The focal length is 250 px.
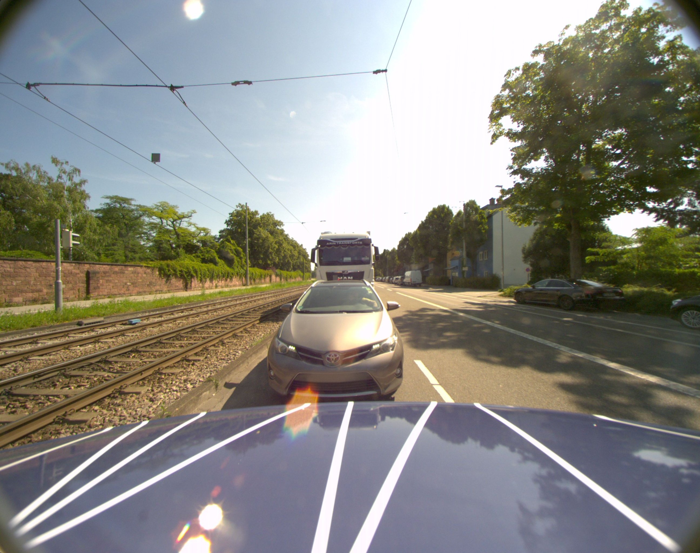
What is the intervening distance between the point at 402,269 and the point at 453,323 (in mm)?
68087

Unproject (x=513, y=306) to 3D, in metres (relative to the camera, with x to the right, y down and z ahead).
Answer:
(8.84, 1.49, 13.37)

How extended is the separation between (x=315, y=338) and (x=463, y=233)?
31.3m

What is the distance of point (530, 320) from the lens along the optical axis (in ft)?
29.4

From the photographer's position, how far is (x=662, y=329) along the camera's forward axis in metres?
7.72

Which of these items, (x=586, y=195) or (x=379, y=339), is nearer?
(x=379, y=339)

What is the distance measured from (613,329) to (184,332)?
12767mm

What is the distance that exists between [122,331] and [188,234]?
3920cm

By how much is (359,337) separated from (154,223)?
4662cm

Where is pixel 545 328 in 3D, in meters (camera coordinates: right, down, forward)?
(5.89, 1.49, 7.44)

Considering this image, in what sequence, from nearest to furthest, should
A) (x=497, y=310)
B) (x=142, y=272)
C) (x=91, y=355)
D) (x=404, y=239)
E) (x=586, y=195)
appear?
(x=91, y=355) → (x=497, y=310) → (x=586, y=195) → (x=142, y=272) → (x=404, y=239)

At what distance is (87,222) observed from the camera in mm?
25371

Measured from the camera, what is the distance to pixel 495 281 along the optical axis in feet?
99.5

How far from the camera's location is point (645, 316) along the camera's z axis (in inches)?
386

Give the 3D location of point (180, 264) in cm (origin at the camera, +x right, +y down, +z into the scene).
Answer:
(-1433, -127, 2064)

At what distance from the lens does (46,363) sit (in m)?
4.99

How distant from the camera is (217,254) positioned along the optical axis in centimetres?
2969

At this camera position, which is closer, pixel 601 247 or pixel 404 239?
pixel 601 247

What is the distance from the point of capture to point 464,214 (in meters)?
31.0

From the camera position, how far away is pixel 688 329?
712 centimetres

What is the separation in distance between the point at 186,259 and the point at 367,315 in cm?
2441

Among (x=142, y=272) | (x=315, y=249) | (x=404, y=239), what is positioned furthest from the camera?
(x=404, y=239)

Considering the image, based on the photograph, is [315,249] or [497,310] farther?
[497,310]
